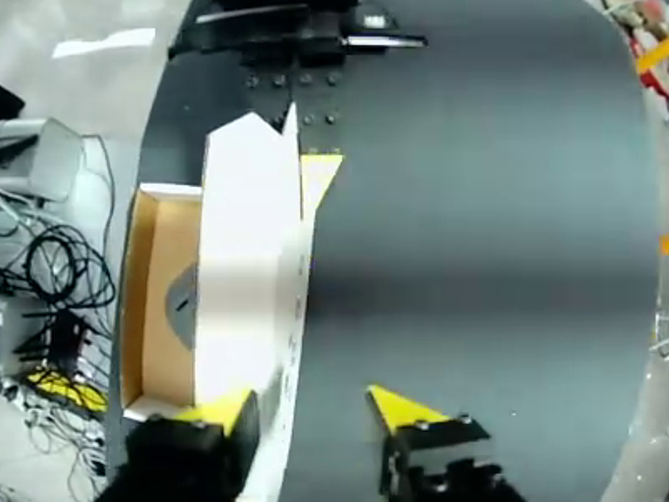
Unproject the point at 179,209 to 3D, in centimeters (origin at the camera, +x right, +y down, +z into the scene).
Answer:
(-13.7, -3.8, 28.7)

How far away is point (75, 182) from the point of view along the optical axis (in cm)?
88.7

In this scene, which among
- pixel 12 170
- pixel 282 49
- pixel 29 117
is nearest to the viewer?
pixel 282 49

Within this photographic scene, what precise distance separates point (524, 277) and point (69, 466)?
5.366 feet

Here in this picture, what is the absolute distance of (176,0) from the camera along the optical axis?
107.8cm

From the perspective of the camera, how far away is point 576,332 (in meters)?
0.330

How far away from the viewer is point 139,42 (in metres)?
1.051

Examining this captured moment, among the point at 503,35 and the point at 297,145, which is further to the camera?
the point at 503,35

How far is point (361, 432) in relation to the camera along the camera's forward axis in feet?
0.971

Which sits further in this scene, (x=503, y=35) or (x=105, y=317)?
(x=105, y=317)

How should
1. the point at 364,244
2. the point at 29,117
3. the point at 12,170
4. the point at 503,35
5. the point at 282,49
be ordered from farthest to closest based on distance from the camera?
the point at 29,117 > the point at 12,170 > the point at 503,35 > the point at 364,244 > the point at 282,49

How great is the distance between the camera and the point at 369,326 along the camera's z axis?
30.3 centimetres

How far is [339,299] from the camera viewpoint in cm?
30.2

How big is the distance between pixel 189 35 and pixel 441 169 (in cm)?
25.3

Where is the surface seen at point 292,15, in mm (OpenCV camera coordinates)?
(-18, -113, 139)

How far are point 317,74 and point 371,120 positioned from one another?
0.170 m

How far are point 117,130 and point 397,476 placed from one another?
4.331 ft

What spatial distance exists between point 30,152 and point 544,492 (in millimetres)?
1330

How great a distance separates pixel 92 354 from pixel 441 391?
1.033m

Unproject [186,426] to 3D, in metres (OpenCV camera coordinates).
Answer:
(-0.038, 0.046, 0.078)

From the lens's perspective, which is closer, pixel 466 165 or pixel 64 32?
pixel 466 165

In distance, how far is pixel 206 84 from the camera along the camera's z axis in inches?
11.89

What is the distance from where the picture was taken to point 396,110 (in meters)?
0.320
